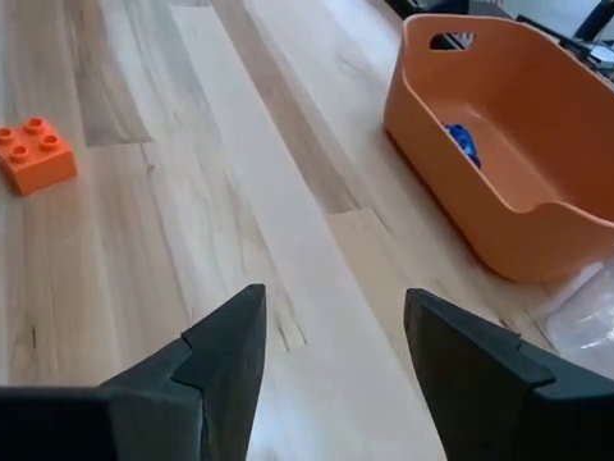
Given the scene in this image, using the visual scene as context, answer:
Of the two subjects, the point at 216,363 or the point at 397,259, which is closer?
the point at 216,363

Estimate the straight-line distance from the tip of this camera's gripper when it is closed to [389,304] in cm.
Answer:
13.9

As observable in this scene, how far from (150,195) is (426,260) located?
176 millimetres

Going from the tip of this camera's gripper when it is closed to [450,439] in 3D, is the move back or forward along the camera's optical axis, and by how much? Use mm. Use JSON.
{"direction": "back", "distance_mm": 28}

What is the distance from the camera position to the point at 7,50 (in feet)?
0.962

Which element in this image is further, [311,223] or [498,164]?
[498,164]

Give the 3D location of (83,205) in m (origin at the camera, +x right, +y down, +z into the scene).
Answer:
(-0.126, -0.014, 0.231)

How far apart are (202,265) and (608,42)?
353.3 centimetres

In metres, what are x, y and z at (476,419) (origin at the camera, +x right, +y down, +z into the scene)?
(0.029, 0.032, 0.071)

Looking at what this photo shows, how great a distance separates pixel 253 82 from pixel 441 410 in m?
0.312

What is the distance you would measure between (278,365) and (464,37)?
337 millimetres

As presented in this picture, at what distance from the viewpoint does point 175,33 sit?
1.179ft

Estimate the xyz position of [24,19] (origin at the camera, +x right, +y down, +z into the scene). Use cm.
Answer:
(-22.3, -16.6, 32.1)

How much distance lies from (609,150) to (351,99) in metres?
0.201

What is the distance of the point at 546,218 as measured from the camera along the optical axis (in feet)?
0.738

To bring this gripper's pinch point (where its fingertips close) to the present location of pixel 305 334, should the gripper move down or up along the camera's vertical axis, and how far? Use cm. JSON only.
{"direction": "down", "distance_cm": 3.5}

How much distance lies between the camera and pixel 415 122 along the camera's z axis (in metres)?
0.297

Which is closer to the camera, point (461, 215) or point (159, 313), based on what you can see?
point (159, 313)

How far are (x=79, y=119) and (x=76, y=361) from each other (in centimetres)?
16.6

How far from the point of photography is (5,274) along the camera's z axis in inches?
7.71

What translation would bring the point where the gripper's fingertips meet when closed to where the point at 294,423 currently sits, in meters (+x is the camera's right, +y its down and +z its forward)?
(-0.014, 0.068, 0.078)

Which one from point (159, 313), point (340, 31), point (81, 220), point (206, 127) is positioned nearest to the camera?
point (159, 313)

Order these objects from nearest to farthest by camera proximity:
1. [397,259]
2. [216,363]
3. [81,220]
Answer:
[216,363] → [81,220] → [397,259]

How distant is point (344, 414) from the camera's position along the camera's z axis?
19.6cm

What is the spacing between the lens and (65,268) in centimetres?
20.5

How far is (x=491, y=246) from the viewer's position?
26.4 cm

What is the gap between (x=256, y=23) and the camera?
40.5cm
